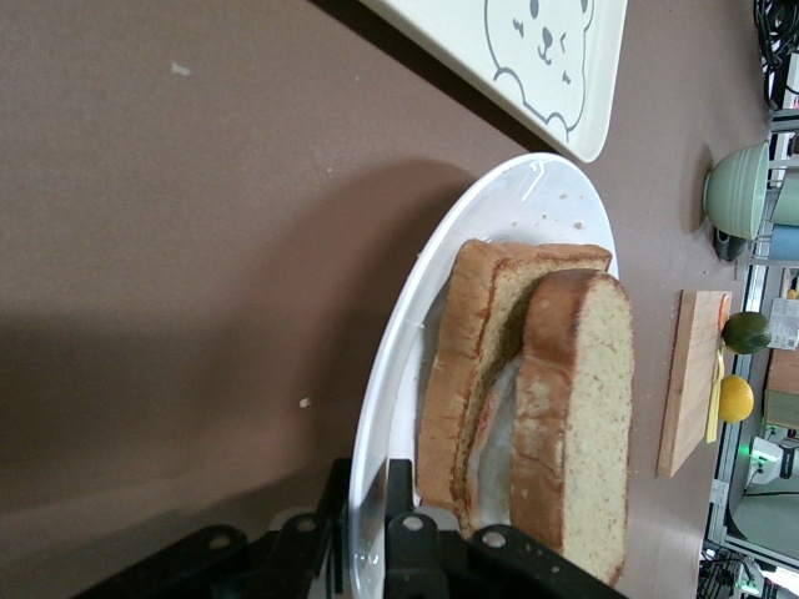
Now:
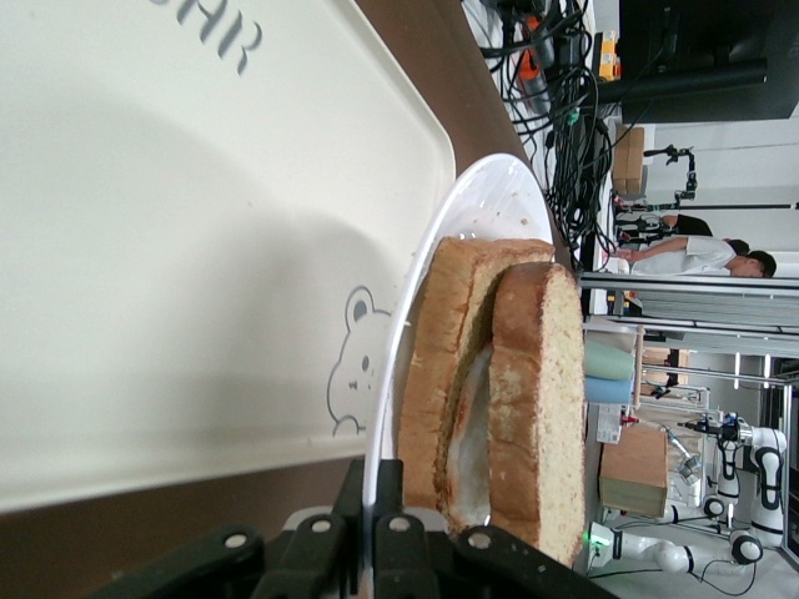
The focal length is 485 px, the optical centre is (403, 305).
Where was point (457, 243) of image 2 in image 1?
moved
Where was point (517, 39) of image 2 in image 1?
out of view
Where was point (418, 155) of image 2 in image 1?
out of view
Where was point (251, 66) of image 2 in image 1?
out of view
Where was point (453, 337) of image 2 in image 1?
moved
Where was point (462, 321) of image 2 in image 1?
moved
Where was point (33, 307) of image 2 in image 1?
out of view
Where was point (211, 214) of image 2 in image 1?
out of view
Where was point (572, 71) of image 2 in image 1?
out of view
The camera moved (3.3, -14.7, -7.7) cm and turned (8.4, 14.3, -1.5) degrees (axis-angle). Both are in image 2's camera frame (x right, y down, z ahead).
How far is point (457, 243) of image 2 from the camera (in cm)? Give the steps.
Same point in image 1: it moved, so can't triangulate
Depth by eye ≈ 17.5 cm
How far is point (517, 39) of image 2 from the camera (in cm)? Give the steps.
Same point in image 1: out of view, so can't triangulate
Depth by eye ≈ 57.1 cm
